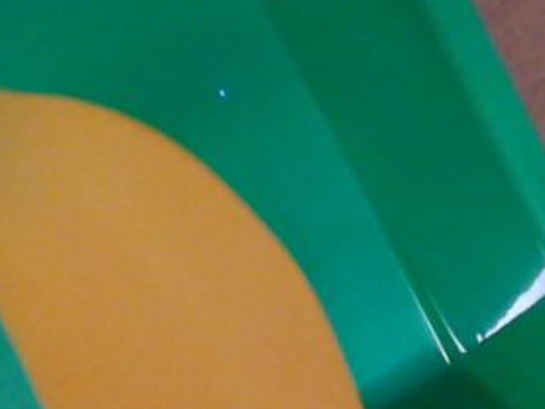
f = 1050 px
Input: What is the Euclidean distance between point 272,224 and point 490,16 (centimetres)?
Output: 11.3 cm
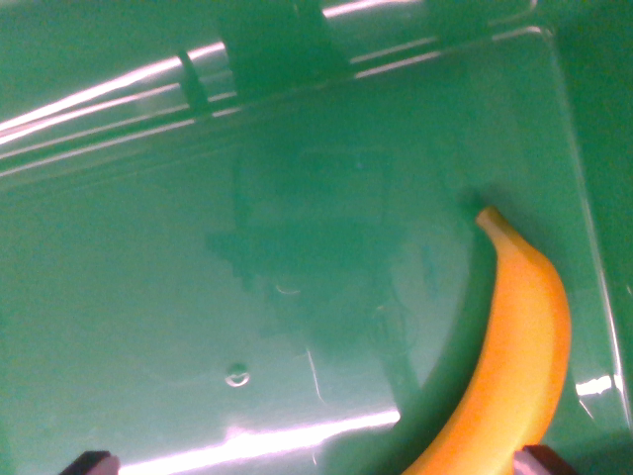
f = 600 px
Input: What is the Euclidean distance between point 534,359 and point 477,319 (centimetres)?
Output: 3.9 cm
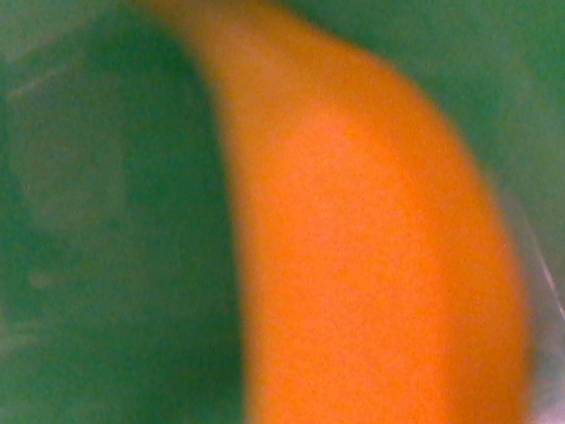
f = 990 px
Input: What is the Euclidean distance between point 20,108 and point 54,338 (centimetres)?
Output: 3.2 cm
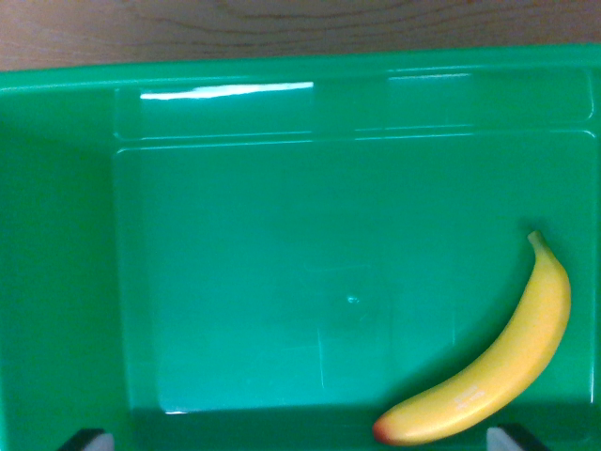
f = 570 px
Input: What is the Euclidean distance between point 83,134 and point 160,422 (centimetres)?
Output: 21.6 cm
